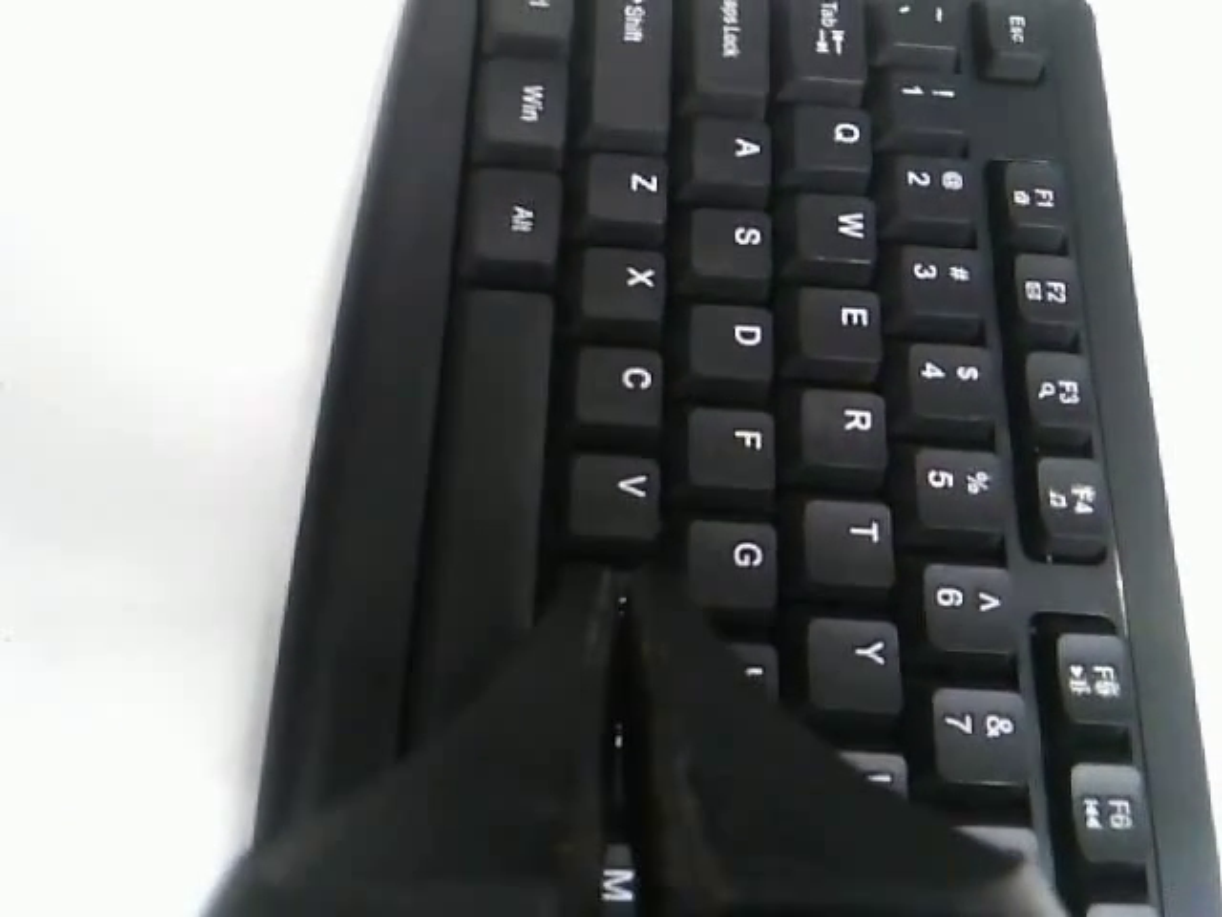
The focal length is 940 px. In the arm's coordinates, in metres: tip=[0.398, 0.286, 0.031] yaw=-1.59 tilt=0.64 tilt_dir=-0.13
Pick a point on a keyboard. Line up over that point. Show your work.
Keyboard: pixel (745, 251)
Spot straight below the gripper: (602, 684)
Offset right in the picture: about 0.025 m
Offset up in the picture: about 0.074 m
Picture right, in the arm's axes = (cos(yaw), sin(yaw)) = (cos(-1.59), sin(-1.59)) = (-0.019, -1.000)
Picture up, in the arm's axes = (-sin(yaw), cos(yaw)) = (1.000, -0.019)
Move = offset right * picture right + offset up * picture up = 0.025 * (-0.019, -1.000) + 0.074 * (1.000, -0.019) = (0.074, -0.026) m
Target = tip + move = (0.398, 0.286) + (0.074, -0.026) = (0.472, 0.260) m
Distance to move = sqrt(0.074^2 + (-0.026)^2) = 0.078 m
Lined up already (within 0.02 m)? 0.078 >= 0.02, so no
